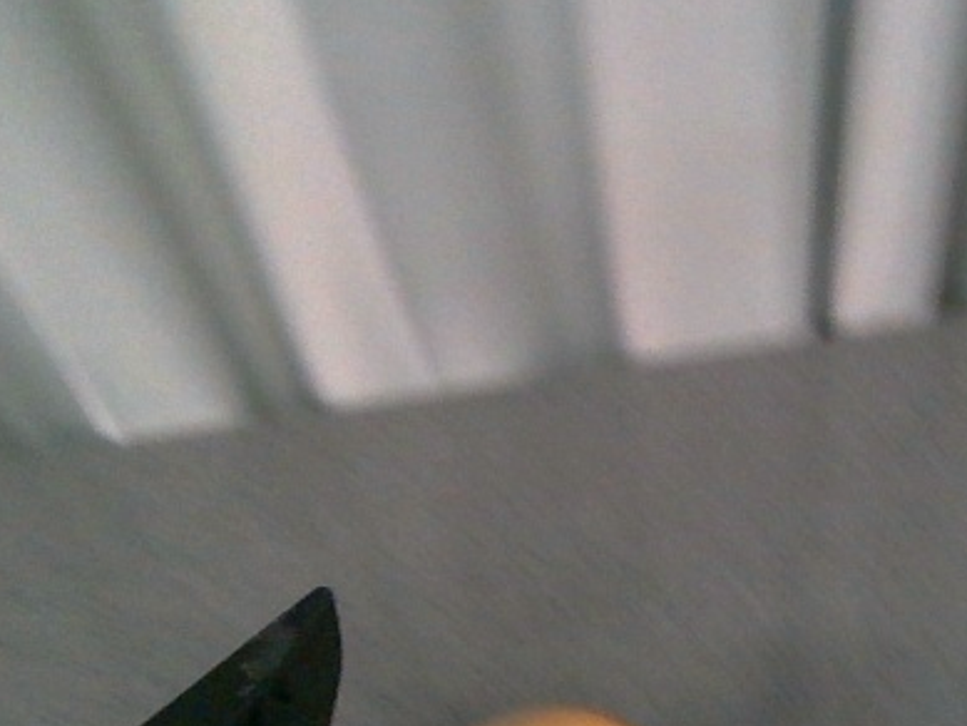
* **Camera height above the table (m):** 0.387
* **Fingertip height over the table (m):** 0.302
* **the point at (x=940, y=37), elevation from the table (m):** 0.183
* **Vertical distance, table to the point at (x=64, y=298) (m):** 0.094
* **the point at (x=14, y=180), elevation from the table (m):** 0.168
